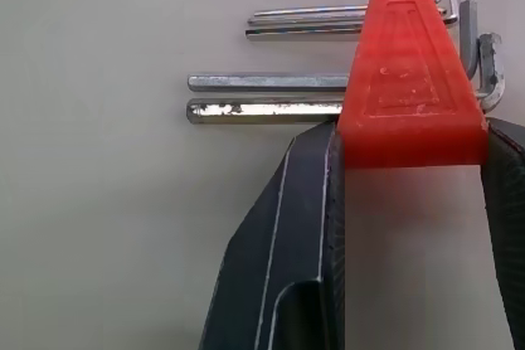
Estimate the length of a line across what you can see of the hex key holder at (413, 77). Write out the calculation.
True span ≈ 2.3 cm
Endpoints: (349, 81), (466, 75)
Apparent span = √((466 - 349)² + (81 - 75)²) = 117 px
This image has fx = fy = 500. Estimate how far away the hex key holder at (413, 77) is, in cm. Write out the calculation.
Depth = focal length · true span / apparent span = 500 · 2.3 / 117 = 9.8 cm
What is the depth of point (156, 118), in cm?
11.1
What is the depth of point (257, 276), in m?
0.06
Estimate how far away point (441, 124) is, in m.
0.09
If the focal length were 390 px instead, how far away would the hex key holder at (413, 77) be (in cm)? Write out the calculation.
Depth = focal length · true span / apparent span = 390 · 2.3 / 117 = 7.7 cm
